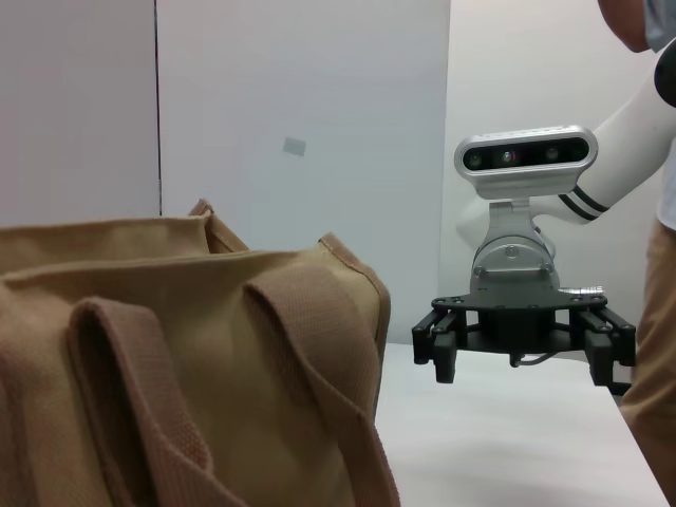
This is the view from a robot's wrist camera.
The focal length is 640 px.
### Need to know how much deeper the surface at (207, 114) is than the surface at (67, 180). A rough figure will do. Tell me briefly.
I'd say 7 inches.

### Estimate the distance from the camera to the surface at (142, 127). A rough figure will do. Tell me briefly.
34 inches.

### Estimate how far from the lens the surface at (513, 480) is. A rough figure will do. Tell me briefly.
Depth: 19 inches.

### Checking: how far is the surface at (128, 27) from my camera right now? A rough figure will do. Tell me briefly.
Close to 32 inches.

### The surface at (357, 95) is how far from the camera? A rough figure will do. Tell me briefly.
Around 34 inches.

